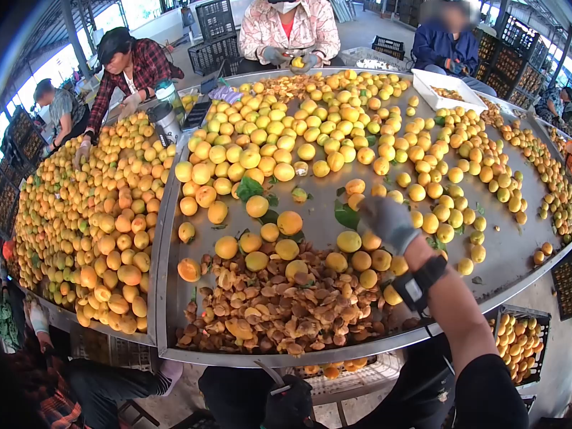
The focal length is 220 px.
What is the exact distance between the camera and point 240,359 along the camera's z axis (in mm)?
340

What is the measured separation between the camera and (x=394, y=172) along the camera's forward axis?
57.8cm

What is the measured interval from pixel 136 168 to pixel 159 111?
191 mm

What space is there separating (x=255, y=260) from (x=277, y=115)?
46.9cm

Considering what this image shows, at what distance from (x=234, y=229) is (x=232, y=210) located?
0.212 ft

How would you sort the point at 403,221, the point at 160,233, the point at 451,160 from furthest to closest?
the point at 451,160 > the point at 160,233 > the point at 403,221

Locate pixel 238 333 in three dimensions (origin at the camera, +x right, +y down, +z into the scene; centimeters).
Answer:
(-9.5, 22.6, 37.2)

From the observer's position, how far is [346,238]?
0.444 m

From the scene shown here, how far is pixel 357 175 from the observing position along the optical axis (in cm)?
60.6

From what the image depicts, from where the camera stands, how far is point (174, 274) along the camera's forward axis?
0.459 meters

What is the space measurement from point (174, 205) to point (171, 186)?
0.064 metres

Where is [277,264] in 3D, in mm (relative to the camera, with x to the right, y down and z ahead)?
(-19, 103, 448)

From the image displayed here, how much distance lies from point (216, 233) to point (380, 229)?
38.0 centimetres

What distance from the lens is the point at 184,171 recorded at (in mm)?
523

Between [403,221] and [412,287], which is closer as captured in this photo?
[412,287]

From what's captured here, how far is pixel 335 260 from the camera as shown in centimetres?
42.6

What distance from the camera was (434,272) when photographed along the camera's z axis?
27.3cm

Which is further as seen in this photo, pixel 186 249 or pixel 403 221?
pixel 186 249

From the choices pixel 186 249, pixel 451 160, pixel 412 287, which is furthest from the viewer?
pixel 451 160

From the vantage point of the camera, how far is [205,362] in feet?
1.113

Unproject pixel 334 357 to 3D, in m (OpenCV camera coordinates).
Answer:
(0.082, 0.261, 0.332)

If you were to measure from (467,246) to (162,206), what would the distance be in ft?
2.706

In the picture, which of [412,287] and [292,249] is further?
[292,249]
